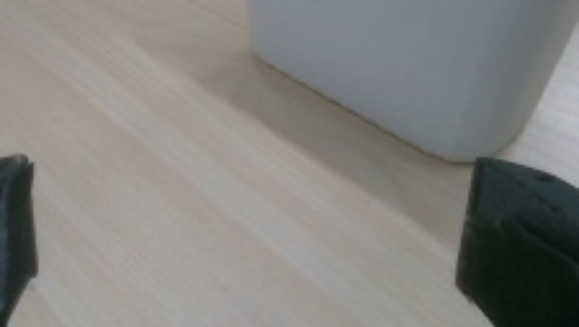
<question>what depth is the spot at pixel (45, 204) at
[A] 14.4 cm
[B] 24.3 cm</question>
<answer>[B]</answer>
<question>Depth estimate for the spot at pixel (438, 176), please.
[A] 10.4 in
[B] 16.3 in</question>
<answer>[A]</answer>
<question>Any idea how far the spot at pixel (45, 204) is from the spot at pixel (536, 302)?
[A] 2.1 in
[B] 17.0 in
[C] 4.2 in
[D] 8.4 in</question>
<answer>[D]</answer>
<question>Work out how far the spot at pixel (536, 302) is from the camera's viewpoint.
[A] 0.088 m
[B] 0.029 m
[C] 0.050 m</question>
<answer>[A]</answer>
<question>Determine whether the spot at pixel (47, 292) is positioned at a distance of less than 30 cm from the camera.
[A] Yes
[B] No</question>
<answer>[A]</answer>
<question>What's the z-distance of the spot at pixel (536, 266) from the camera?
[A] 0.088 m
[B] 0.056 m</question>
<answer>[A]</answer>
